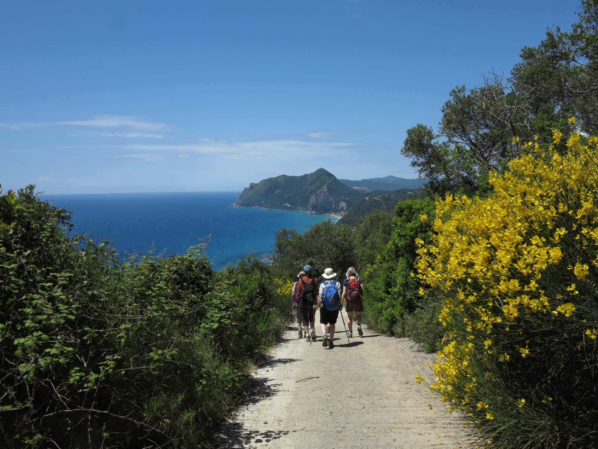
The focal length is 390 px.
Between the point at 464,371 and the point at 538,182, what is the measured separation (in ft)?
6.21

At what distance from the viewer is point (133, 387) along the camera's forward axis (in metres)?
3.70

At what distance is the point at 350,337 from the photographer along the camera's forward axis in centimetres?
962

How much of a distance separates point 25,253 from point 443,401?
4013mm

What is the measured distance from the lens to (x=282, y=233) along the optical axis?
5391 centimetres

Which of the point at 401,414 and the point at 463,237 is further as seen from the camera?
the point at 401,414

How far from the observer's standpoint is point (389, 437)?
426cm

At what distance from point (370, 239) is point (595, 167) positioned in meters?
35.5

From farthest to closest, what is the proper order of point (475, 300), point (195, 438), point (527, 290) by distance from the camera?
point (195, 438) → point (475, 300) → point (527, 290)

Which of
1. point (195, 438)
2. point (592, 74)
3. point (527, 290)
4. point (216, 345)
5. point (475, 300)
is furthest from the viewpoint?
point (592, 74)

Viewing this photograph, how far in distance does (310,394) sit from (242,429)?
1.31 meters

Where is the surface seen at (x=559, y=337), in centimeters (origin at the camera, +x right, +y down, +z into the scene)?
(194, 84, 290)

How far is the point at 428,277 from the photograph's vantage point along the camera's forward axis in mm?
4395

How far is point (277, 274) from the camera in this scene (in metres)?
22.4

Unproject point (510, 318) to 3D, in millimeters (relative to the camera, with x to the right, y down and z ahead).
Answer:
(1507, 671, 2775)

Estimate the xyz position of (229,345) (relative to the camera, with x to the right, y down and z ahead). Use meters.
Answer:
(-1.15, 2.01, 6.47)

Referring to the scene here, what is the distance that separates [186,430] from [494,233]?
3581mm

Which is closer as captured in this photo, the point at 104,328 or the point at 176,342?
the point at 104,328

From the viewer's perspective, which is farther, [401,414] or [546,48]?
[546,48]

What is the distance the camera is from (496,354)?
11.3ft

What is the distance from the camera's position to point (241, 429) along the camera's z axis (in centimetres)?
478

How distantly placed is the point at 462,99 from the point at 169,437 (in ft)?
55.9

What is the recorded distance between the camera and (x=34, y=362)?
2895 millimetres
